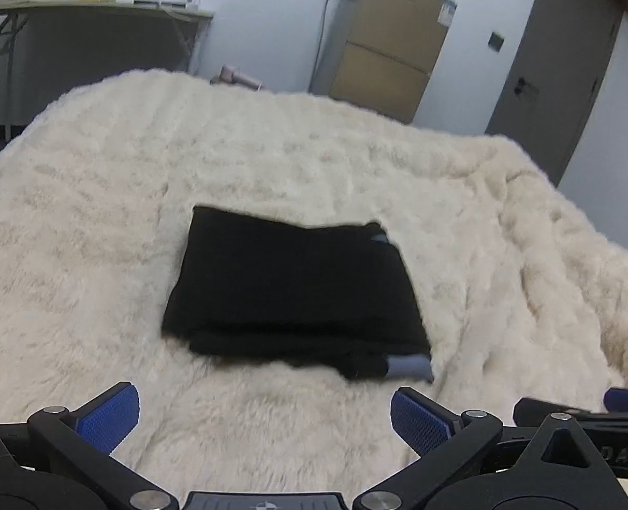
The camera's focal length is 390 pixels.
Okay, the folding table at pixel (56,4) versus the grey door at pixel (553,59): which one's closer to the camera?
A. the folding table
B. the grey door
A
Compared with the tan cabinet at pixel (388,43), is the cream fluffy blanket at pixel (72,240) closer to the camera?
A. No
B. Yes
B
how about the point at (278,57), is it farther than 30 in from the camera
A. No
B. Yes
B
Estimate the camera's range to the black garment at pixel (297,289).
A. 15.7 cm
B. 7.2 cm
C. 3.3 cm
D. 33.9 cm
D
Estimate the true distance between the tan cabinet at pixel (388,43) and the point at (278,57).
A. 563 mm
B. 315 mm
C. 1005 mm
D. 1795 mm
A
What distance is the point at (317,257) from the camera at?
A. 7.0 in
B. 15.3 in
B
